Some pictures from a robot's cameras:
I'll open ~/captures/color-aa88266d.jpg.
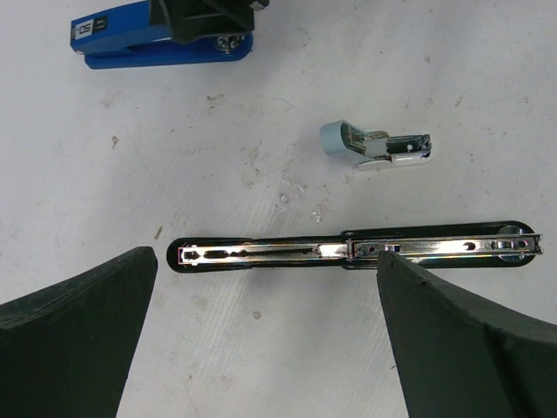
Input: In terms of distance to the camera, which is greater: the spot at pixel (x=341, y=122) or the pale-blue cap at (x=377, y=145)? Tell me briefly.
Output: The pale-blue cap at (x=377, y=145), it's more distant.
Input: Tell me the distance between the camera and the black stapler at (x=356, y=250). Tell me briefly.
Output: 28.5 cm.
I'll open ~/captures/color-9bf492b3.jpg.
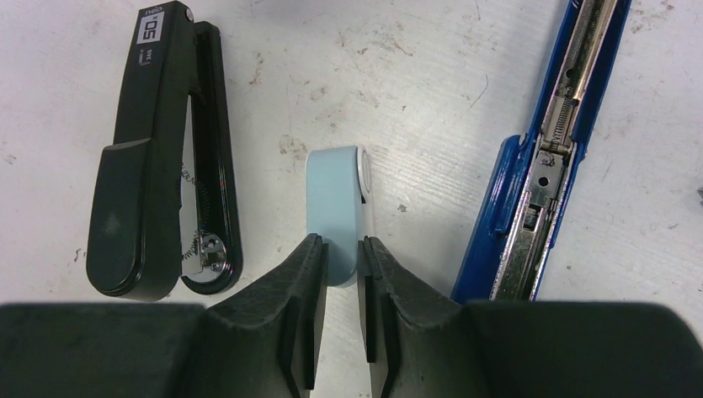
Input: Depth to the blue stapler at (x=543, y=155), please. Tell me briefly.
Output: Maybe 15.1 cm.
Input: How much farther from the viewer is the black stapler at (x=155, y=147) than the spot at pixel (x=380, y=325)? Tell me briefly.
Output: By about 6.7 cm.
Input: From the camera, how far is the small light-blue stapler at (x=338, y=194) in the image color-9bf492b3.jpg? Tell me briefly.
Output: I'd estimate 15.4 cm.
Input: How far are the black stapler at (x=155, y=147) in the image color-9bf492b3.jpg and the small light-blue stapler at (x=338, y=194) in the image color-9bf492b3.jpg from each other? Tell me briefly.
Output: approx 8.0 cm
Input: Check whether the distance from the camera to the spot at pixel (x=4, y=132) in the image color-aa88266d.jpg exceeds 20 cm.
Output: yep
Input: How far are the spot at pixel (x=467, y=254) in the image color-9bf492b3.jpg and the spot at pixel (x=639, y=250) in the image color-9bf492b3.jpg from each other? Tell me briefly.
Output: That's roughly 7.6 cm.
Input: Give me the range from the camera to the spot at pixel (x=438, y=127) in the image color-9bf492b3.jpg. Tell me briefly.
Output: Approximately 18.4 cm.
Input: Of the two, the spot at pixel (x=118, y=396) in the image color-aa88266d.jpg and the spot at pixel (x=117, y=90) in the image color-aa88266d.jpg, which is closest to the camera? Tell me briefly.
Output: the spot at pixel (x=118, y=396) in the image color-aa88266d.jpg
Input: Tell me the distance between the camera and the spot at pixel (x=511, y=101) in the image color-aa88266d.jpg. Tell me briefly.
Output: It's about 31.2 cm away.
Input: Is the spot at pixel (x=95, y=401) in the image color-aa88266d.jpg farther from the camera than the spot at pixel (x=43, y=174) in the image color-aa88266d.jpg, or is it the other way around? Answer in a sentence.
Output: The more distant is the spot at pixel (x=43, y=174) in the image color-aa88266d.jpg.
